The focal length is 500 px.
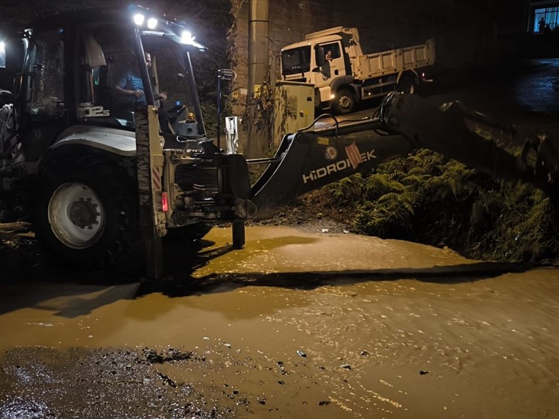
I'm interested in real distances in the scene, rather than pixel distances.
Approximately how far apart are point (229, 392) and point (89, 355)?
1.21 meters

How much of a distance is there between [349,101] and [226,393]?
50.7 ft

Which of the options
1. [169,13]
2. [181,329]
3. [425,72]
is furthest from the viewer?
[425,72]

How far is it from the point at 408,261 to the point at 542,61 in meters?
27.1

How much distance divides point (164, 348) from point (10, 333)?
4.54 feet

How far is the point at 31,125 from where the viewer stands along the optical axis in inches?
257

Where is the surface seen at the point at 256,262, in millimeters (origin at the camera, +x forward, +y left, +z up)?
(6456, 298, -676)

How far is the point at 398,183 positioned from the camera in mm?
8223

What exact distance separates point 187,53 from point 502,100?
14.0 meters

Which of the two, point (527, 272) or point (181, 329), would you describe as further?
point (527, 272)

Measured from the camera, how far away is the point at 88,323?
4.32m

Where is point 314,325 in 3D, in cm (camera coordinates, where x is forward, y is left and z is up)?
(434, -29, -99)

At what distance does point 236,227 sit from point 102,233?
2.06m

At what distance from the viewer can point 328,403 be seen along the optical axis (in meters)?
3.11

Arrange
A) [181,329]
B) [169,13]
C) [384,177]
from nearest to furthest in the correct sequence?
[181,329] → [384,177] → [169,13]

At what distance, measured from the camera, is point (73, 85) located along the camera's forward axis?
19.7 ft

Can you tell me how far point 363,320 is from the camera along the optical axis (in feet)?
14.6

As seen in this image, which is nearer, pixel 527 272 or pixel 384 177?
pixel 527 272

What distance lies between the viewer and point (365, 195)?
858 centimetres

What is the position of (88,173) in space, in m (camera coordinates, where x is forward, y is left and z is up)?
(5.52, 2.14, 0.41)

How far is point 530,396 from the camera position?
3.28m

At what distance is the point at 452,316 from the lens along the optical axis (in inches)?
182

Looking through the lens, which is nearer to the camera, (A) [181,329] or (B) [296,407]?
(B) [296,407]
